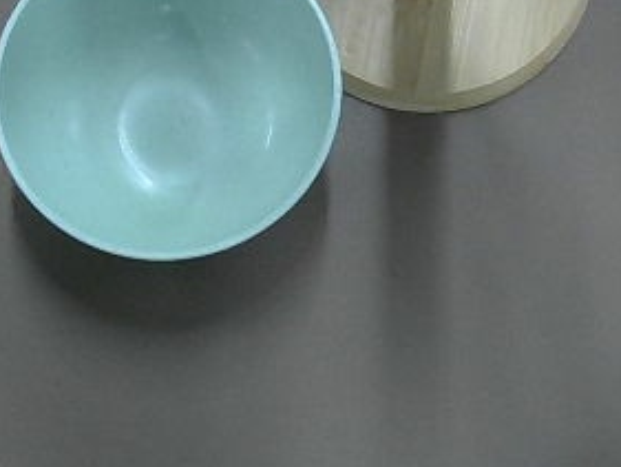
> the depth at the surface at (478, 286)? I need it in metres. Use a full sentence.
From the lens, the surface at (478, 286) is about 0.438 metres away.
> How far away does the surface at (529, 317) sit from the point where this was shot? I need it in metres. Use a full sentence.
The camera sees the surface at (529, 317) at a depth of 0.436 metres.
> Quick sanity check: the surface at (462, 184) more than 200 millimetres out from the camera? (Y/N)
Y.
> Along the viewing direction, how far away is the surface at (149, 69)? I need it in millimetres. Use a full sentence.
The surface at (149, 69) appears at a camera distance of 438 millimetres.
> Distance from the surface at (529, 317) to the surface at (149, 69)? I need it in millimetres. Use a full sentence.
The 3D distance between the surface at (149, 69) and the surface at (529, 317) comes to 194 millimetres.
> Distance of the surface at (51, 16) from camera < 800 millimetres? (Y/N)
Y.
